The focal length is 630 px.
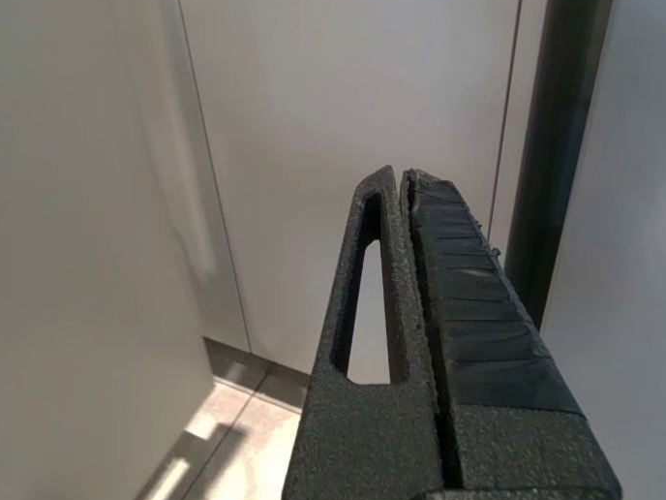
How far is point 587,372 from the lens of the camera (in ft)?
1.932

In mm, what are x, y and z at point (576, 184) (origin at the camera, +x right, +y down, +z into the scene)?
(200, -54, 502)

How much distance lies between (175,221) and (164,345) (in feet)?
0.518

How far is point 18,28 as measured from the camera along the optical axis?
440 mm

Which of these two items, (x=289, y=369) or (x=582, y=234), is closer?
(x=582, y=234)

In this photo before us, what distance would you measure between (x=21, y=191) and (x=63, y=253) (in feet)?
0.256

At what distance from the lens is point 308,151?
2.005ft

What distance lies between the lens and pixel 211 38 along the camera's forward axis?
1.855ft

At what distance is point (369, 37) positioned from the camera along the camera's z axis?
491mm

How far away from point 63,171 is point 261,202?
232 millimetres

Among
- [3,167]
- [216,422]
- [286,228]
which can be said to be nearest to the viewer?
[3,167]

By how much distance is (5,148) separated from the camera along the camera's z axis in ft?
1.517

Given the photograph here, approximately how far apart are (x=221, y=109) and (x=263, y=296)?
0.291 meters

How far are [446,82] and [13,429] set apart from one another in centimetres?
47.7

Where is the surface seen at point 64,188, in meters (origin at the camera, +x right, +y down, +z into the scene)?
(-0.226, -0.052, 0.526)

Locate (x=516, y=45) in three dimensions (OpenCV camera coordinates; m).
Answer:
(0.136, -0.152, 0.449)

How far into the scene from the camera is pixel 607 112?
0.451 metres

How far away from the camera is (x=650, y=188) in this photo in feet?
1.519

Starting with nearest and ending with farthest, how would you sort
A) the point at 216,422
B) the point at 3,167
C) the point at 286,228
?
the point at 3,167 < the point at 286,228 < the point at 216,422

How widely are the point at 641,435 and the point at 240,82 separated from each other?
523mm

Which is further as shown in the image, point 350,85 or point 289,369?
point 289,369

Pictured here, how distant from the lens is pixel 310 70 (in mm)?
540
